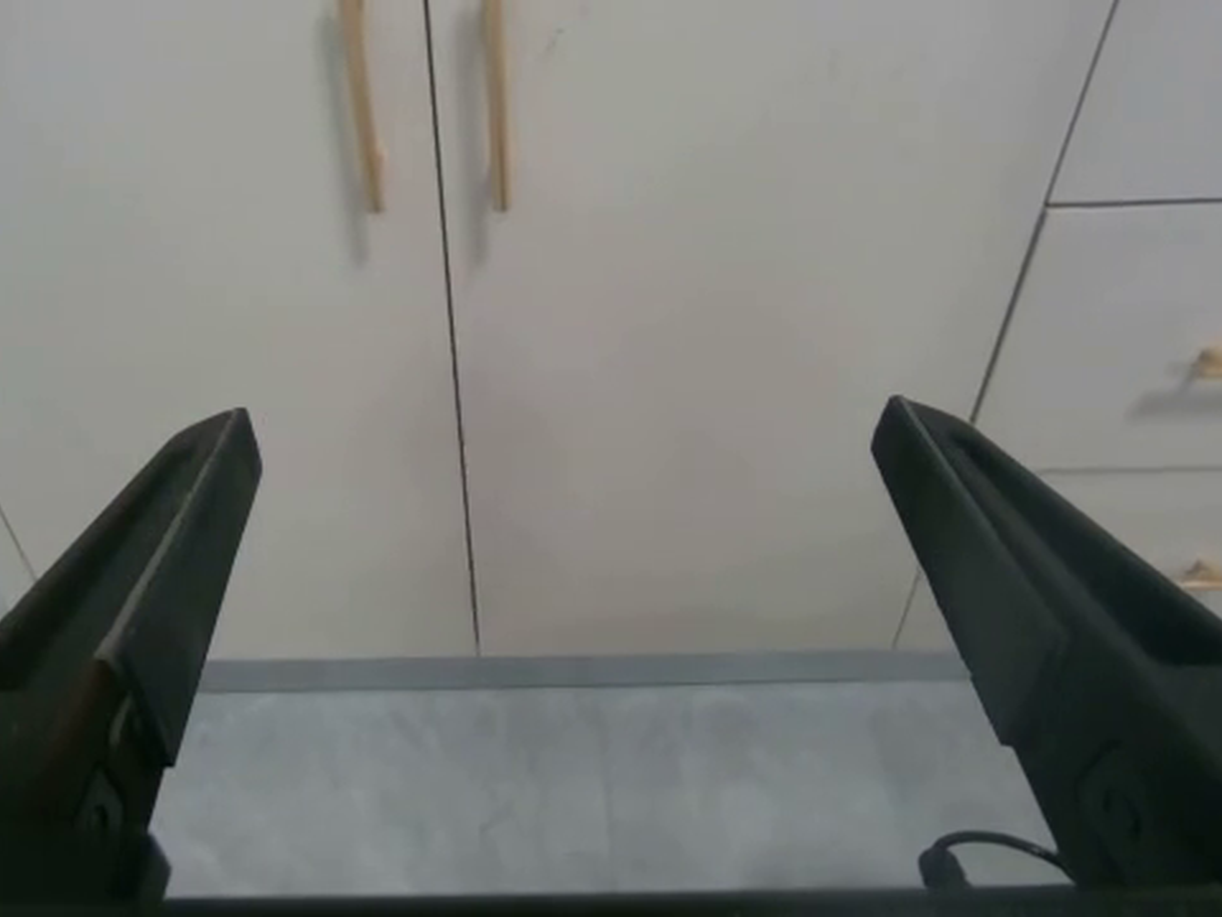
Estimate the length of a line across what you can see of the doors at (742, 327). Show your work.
True size ~ 39.4 cm
Edges: (459, 327), (996, 327)
Apparent size = 996 - 459 = 537 px
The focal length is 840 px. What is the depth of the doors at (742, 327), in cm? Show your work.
Distance = focal length * true size / apparent size = 840 * 39.4 / 537 = 61.6 cm
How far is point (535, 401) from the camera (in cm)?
64.5
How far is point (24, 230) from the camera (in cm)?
55.8
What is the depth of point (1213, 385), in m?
0.65
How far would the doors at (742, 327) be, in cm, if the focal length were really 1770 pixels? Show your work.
Distance = focal length * true size / apparent size = 1770 * 39.4 / 537 = 129.9 cm
